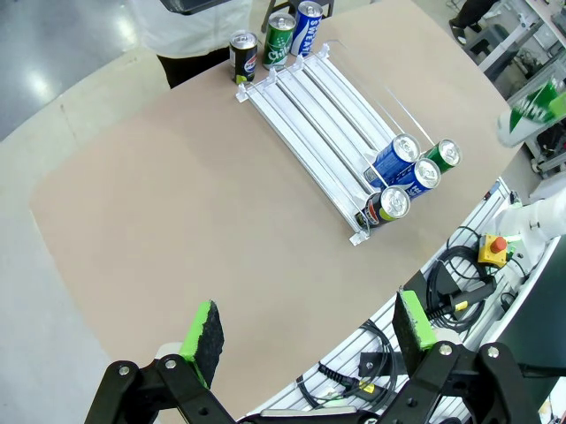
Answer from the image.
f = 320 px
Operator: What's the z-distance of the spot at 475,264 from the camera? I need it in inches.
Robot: 30.9 in or so.
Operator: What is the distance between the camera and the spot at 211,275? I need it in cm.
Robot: Roughly 53.9 cm from the viewpoint.
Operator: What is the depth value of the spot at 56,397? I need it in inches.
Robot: The depth is 43.8 in.
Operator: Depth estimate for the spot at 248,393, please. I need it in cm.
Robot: Roughly 50.1 cm from the viewpoint.
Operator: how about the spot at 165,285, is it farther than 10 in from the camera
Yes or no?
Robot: Yes.
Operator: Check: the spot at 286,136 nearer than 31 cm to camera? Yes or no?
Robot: No.
